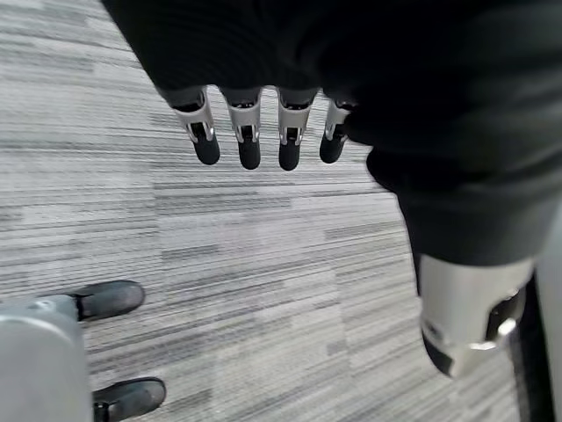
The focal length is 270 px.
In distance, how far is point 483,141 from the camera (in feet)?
0.133

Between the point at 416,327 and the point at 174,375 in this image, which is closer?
the point at 174,375

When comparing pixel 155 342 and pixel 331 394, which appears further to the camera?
pixel 331 394

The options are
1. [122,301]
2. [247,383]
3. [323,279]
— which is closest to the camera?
[122,301]

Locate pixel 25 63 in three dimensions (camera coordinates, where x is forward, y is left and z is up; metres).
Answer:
(0.517, 0.494, 0.308)

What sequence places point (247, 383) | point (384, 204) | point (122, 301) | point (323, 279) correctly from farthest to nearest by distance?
point (384, 204) → point (323, 279) → point (247, 383) → point (122, 301)

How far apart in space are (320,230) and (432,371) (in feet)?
2.061

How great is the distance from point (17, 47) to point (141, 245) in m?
0.437

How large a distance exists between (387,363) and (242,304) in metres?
0.498

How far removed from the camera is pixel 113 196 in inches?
21.90

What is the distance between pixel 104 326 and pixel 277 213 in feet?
1.412

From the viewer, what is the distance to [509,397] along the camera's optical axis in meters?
1.131

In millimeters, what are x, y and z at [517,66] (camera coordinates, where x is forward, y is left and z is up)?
(36, -31, 21)

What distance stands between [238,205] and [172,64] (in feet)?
1.988

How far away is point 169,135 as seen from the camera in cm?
61.5

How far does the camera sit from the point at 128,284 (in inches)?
21.20

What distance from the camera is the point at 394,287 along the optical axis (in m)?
0.876

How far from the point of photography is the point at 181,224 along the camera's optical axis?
603 mm

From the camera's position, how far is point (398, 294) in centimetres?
88.1

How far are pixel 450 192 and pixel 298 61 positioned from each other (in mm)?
40

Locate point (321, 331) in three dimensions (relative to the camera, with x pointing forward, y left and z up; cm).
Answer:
(72.8, -9.4, -27.7)

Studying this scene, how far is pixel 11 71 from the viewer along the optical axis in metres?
0.506
